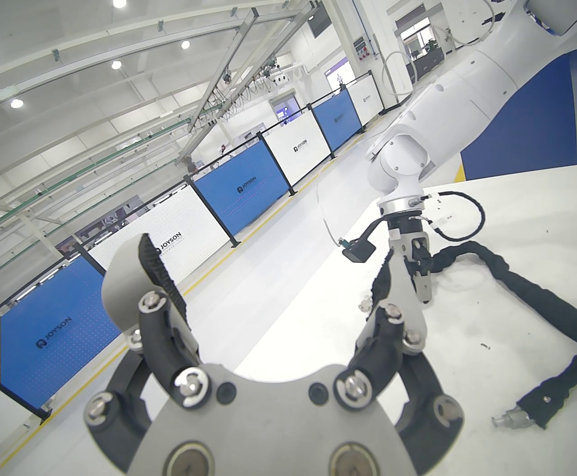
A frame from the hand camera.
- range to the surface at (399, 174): 1 foot
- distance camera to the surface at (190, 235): 9 feet
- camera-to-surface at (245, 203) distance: 11 feet
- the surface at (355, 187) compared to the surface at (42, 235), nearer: the surface at (355, 187)
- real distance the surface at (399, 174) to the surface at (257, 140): 12 feet
